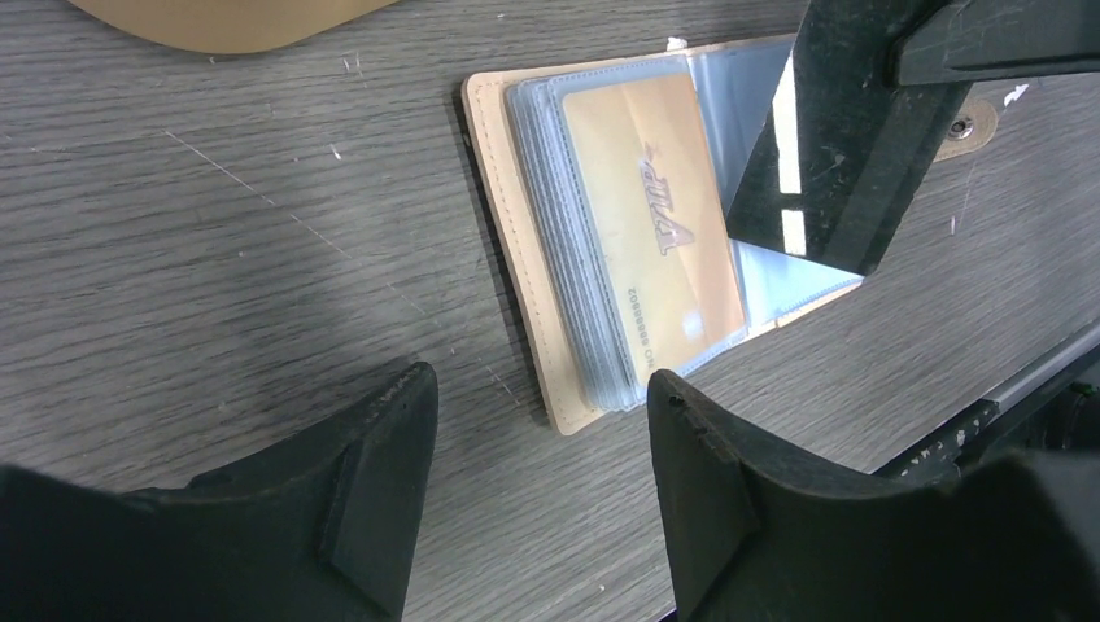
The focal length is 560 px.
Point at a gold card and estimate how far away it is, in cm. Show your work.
Position in the image: (636, 122)
Edges: (624, 83), (696, 356)
Span in pixels = √((696 - 624)² + (356 - 83)²) = 282 px
Physical span ≈ 8.5 cm
Depth = focal length × physical span / span in pixels = 560 × 8.5 / 282 = 16.9 cm
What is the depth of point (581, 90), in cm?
15.2
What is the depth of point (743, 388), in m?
0.21
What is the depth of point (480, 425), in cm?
16.1
